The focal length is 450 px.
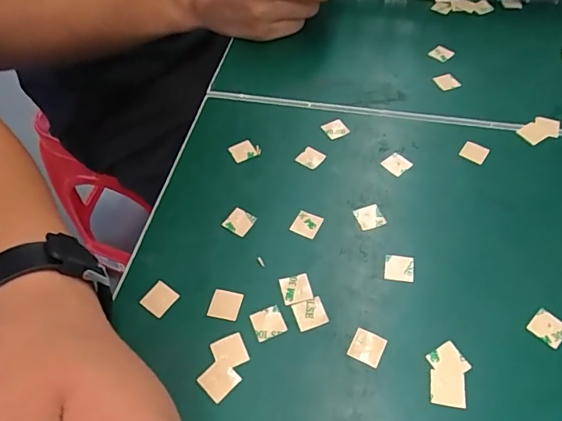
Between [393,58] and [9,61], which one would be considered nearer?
[393,58]

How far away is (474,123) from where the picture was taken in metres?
0.30

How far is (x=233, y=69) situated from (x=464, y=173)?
0.19 meters

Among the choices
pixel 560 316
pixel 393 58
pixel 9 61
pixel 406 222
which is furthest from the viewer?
pixel 9 61

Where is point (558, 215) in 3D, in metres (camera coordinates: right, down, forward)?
(0.163, 0.003, 0.259)

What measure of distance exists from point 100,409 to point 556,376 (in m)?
0.20

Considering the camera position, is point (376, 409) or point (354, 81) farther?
point (354, 81)

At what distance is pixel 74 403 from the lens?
13.9 cm

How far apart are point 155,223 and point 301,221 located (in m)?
0.09

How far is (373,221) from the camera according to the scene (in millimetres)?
263

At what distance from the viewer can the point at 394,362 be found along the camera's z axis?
0.707 ft

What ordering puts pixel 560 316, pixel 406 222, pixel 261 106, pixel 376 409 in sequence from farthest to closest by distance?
pixel 261 106 → pixel 406 222 → pixel 560 316 → pixel 376 409

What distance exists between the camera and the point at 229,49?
1.225ft

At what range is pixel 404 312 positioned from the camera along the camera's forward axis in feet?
0.75

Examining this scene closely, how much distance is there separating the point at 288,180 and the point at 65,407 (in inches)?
7.20

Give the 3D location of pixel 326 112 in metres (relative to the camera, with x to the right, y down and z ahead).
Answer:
(0.032, -0.070, 0.320)

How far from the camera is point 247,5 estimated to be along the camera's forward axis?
33.5cm

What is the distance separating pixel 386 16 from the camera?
41.1 cm

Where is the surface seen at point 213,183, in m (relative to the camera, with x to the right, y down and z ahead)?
(-0.043, -0.018, 0.289)

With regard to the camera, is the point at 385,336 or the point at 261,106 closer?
the point at 385,336

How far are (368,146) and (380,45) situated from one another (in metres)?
0.14

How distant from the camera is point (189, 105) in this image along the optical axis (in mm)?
558

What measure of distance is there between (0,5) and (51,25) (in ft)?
0.17
